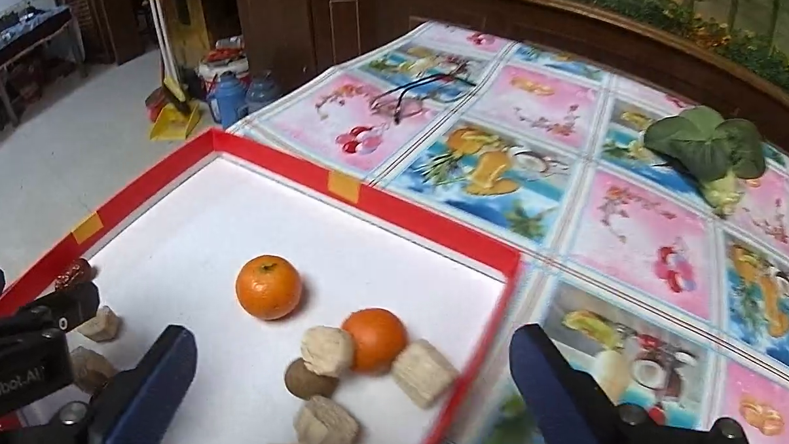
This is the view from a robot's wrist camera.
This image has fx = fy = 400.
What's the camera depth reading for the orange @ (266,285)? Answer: 8.0 in
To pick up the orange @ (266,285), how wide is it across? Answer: 1.4 in
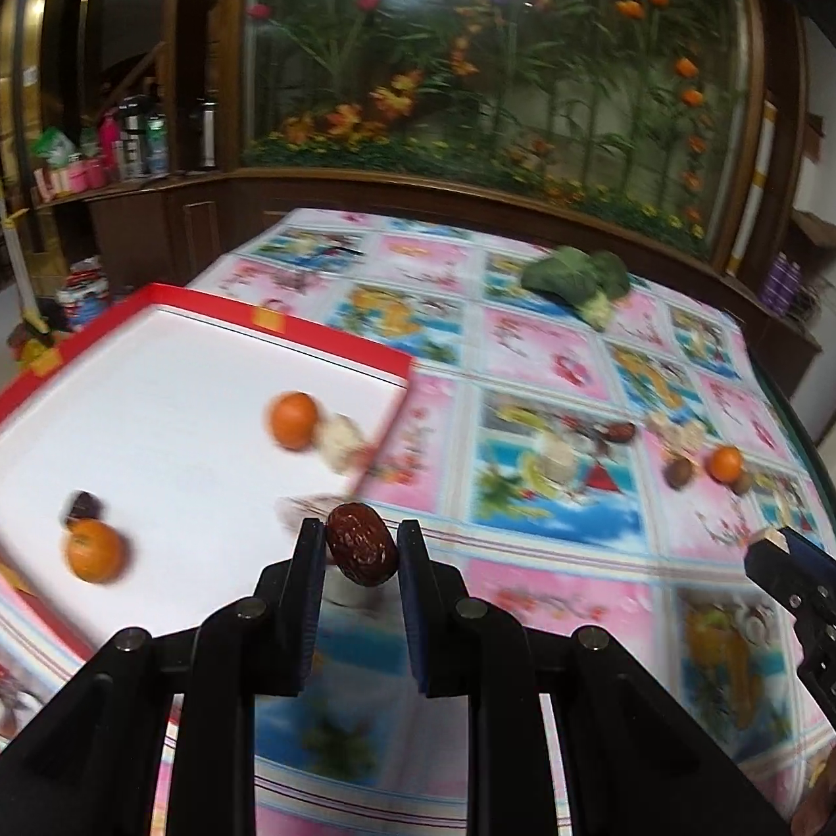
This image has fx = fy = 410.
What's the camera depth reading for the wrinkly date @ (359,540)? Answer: 4.7 in
